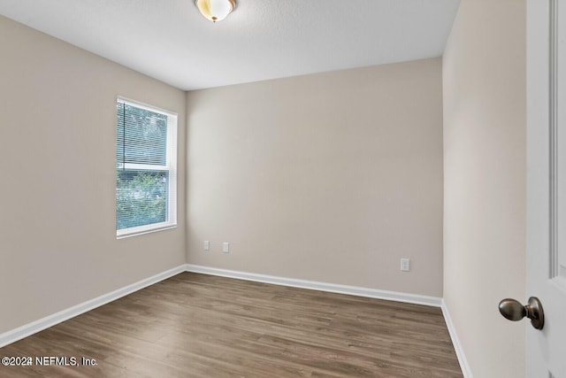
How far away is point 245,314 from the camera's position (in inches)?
111

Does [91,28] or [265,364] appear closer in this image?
[265,364]

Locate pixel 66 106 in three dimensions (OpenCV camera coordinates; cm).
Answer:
(-196, -75, 269)

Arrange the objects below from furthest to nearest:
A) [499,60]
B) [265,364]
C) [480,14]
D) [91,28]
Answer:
[91,28] > [265,364] > [480,14] > [499,60]

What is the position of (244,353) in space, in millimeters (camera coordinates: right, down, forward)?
(-281, 1201, 2166)

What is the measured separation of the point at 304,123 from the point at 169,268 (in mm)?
2575

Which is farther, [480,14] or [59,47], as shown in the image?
[59,47]

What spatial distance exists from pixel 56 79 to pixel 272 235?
2651 millimetres

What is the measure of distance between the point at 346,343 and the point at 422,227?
1.44 metres

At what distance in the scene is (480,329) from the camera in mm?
1578

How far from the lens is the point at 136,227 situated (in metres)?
3.56

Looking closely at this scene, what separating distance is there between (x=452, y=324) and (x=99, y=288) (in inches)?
129

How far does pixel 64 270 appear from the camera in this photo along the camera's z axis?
2688mm

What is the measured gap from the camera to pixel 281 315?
2787 millimetres

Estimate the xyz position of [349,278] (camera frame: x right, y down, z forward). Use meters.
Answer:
(0.75, 1.00, 3.33)

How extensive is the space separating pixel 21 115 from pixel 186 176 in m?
2.00

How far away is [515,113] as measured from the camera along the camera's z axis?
1106 mm

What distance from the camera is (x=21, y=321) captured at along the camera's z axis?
237 cm

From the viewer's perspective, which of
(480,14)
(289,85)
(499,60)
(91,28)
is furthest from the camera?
(289,85)

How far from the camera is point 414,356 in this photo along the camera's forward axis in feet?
6.98

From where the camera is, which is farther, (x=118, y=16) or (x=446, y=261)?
(x=446, y=261)

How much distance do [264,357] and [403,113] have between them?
2610 millimetres

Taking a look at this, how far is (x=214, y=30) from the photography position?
249 centimetres
